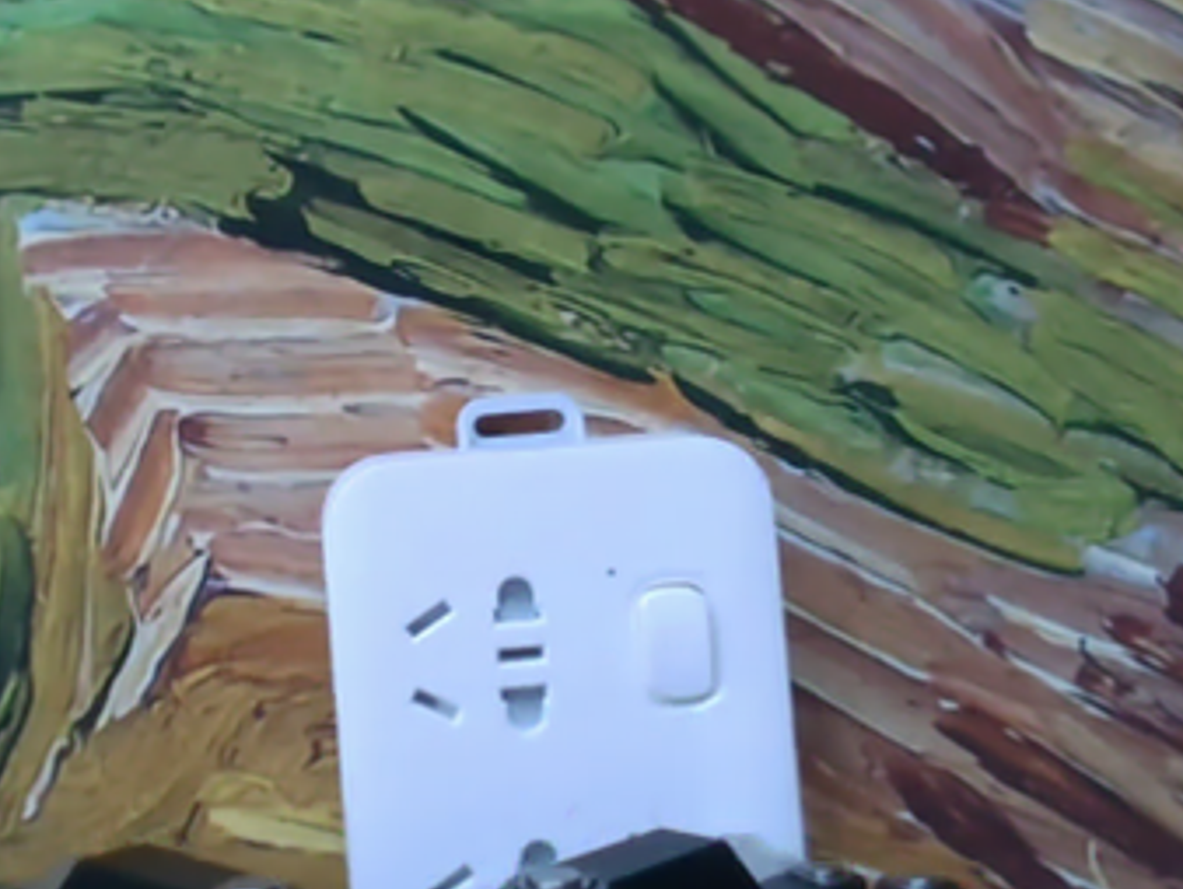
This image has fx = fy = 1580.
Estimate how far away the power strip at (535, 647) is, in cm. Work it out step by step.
Physical size: about 7.2 cm
Endpoints: (334, 666), (783, 624)
Size in the image = sqrt((783 - 334)^2 + (666 - 624)^2) = 451 px
Depth = focal length * physical size / size in the image = 1580 * 7.2 / 451 = 25.2 cm
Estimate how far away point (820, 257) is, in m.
0.281
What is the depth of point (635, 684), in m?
0.249
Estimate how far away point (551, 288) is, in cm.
27.8
